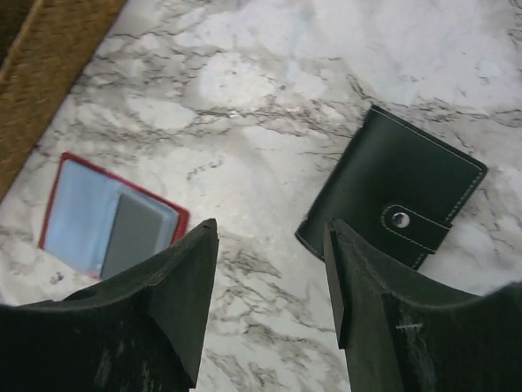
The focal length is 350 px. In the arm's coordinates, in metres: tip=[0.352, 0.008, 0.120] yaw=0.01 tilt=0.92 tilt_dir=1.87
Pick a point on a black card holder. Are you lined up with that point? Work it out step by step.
Black card holder: at (400, 184)
Going straight down, the gripper lands at: (326, 209)
Gap right in the image ≈ 0.047 m
Gap up in the image ≈ 0.017 m
Image right, in the arm's axes = (cos(yaw), sin(yaw)) = (cos(0.01), sin(0.01)) = (1.000, 0.010)
Image up, in the arm's axes = (-sin(yaw), cos(yaw)) = (-0.010, 1.000)
Move = gap right × image right + gap up × image up = 0.047 × (1.000, 0.010) + 0.017 × (-0.010, 1.000) = (0.047, 0.017) m
Goal = tip + move = (0.352, 0.008) + (0.047, 0.017) = (0.399, 0.025) m
Length of the move = √(0.047² + 0.017²) = 0.050 m
Lined up (within 0.02 m)? 0.050 ≥ 0.02, so no
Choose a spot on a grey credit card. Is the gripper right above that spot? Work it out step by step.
Grey credit card: at (142, 228)
Going straight down, the gripper lands at: (326, 209)
Gap right in the image ≈ -0.161 m
Gap up in the image ≈ -0.018 m
Image right, in the arm's axes = (cos(yaw), sin(yaw)) = (cos(0.01), sin(0.01)) = (1.000, 0.010)
Image up, in the arm's axes = (-sin(yaw), cos(yaw)) = (-0.010, 1.000)
Move = gap right × image right + gap up × image up = -0.161 × (1.000, 0.010) + (-0.018) × (-0.010, 1.000) = (-0.161, -0.020) m
Goal = tip + move = (0.352, 0.008) + (-0.161, -0.020) = (0.191, -0.012) m
Length of the move = √((-0.161)² + (-0.020)²) = 0.162 m
Lined up (within 0.02 m)? 0.162 ≥ 0.02, so no
